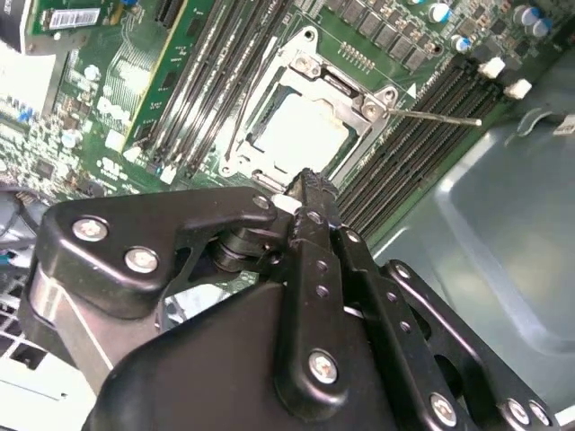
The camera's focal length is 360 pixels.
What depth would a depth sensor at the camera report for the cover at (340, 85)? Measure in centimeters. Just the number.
19.7
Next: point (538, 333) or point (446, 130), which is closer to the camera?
point (538, 333)
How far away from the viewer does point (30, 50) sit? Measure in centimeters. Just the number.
13.7
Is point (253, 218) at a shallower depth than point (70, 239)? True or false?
false
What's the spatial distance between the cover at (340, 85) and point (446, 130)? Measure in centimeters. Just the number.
7.0
